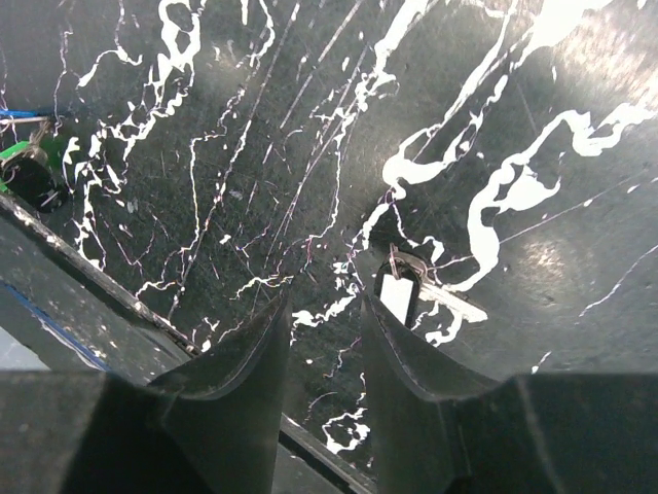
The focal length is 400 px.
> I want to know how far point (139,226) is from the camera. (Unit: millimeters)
252 millimeters.
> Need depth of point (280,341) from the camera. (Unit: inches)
4.5 inches.
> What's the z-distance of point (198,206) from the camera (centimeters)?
22.7 centimeters.
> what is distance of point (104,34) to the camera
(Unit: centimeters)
20.7 centimeters.
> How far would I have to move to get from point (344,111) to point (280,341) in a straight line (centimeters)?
10.8 centimeters.
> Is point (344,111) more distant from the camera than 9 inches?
No.
